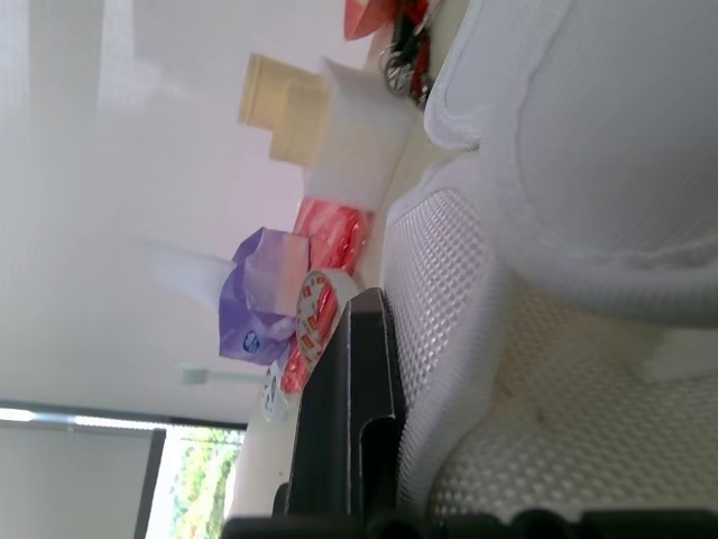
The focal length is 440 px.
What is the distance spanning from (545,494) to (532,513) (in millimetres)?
17

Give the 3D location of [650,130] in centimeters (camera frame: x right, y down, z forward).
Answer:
(7.5, -3.7, 11.1)

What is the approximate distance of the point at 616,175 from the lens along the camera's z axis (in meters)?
0.112

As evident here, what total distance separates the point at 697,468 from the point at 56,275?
3.023 ft

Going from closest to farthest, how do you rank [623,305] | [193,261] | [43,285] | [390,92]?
[623,305] < [390,92] < [193,261] < [43,285]

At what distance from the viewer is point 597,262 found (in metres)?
0.091

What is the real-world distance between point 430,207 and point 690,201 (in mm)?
58

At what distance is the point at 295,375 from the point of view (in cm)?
42.7

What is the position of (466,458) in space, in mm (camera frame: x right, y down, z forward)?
(15, 26, 62)

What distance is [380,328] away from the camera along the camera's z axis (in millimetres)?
70

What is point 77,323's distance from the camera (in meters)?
0.823

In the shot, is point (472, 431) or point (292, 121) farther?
point (292, 121)

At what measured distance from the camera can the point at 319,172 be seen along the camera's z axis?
0.328 metres

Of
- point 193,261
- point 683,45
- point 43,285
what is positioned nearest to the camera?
point 683,45

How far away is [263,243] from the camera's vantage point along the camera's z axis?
43.4 cm

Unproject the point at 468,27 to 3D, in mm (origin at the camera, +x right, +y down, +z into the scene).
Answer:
(49, -111, 194)

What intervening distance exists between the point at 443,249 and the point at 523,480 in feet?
0.124

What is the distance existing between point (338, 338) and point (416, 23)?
33.5cm

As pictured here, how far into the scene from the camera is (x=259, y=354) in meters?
0.444

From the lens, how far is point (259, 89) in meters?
0.349

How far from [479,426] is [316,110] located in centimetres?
31.9

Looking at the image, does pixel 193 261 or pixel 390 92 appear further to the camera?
pixel 193 261
